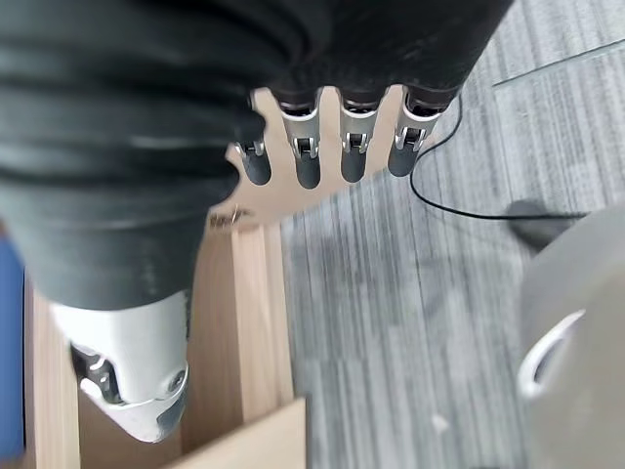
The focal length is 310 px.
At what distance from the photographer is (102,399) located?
0.10 metres

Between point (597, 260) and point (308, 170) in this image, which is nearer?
point (308, 170)

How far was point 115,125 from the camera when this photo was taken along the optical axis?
45mm

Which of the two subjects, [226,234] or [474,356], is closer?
[474,356]

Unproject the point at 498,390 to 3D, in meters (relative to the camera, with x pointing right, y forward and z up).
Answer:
(0.352, 0.537, -0.245)

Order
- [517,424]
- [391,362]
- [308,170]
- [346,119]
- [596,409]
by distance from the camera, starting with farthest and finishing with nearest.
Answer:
[391,362]
[517,424]
[596,409]
[308,170]
[346,119]

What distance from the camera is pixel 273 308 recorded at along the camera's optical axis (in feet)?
2.46

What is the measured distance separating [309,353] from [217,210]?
39.7 centimetres

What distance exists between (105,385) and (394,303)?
2.022ft

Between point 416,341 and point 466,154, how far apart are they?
379 millimetres

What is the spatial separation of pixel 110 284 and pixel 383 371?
0.67 meters

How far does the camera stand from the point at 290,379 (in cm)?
75.1

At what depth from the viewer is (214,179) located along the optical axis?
61mm

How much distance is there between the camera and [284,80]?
2.48 inches

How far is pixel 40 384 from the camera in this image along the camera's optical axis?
415 millimetres

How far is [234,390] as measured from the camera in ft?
2.47

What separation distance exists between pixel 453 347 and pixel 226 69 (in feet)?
2.13

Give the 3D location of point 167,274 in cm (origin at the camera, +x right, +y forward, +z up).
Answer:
(-2.8, 6.7, -0.5)

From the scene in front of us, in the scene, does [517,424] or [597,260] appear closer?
[597,260]

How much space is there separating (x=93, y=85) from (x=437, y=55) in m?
0.06

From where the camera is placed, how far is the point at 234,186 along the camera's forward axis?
0.07m

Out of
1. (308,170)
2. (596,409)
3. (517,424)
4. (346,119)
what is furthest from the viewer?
(517,424)

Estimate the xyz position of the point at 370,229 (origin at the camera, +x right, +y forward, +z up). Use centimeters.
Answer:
(16.6, 69.0, 4.6)
